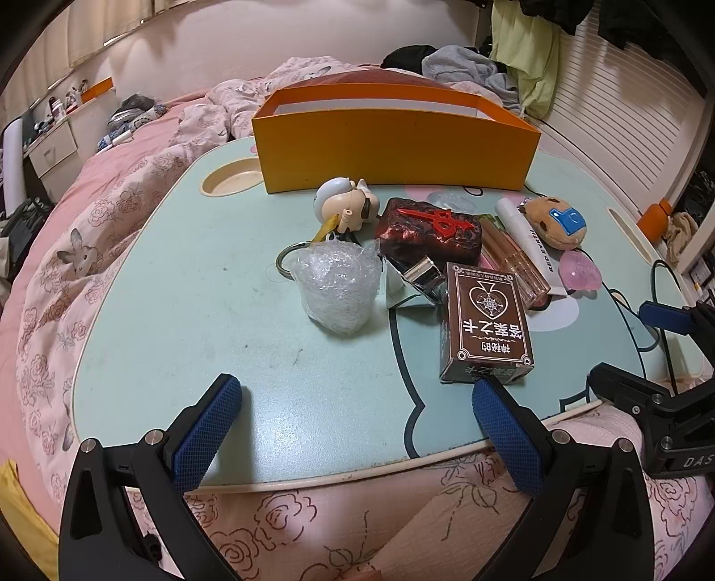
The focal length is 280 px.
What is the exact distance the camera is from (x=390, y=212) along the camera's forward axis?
5.47 inches

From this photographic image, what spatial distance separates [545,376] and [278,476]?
0.128 metres

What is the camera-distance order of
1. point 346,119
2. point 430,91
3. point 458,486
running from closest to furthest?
point 458,486, point 346,119, point 430,91

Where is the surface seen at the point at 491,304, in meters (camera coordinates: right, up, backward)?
(0.059, -0.002, -0.110)

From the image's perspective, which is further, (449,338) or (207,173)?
(207,173)

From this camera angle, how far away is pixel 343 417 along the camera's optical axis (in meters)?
0.102

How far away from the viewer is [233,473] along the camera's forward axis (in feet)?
0.283

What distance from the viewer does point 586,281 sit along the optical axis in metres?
0.135

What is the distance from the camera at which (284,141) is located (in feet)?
0.547

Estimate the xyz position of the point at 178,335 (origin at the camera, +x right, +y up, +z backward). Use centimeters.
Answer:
(-9.4, -1.9, -12.4)

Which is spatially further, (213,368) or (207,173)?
(207,173)

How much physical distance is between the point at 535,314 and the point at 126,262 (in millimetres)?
285

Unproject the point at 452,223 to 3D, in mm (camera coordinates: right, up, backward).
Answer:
(51, 40, -135)

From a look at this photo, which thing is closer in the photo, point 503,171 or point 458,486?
point 458,486

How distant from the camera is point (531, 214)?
161 mm

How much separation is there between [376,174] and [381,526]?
21.6cm

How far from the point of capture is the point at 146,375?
109mm

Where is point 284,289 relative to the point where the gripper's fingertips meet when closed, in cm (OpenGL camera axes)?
(-3.7, 4.0, -0.9)

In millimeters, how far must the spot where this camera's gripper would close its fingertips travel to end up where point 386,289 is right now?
42

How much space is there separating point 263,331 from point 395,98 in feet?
0.894

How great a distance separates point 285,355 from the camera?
11.8cm

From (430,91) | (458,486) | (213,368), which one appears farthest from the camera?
(430,91)

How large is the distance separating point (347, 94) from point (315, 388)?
28.3 cm

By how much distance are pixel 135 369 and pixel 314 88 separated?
0.292m

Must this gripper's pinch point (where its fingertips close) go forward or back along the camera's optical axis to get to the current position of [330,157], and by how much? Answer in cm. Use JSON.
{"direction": "forward", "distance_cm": 5.1}

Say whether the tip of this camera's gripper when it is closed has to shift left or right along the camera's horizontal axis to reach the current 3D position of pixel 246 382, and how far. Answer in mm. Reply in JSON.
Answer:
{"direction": "left", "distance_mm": 48}

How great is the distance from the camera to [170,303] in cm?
13.6
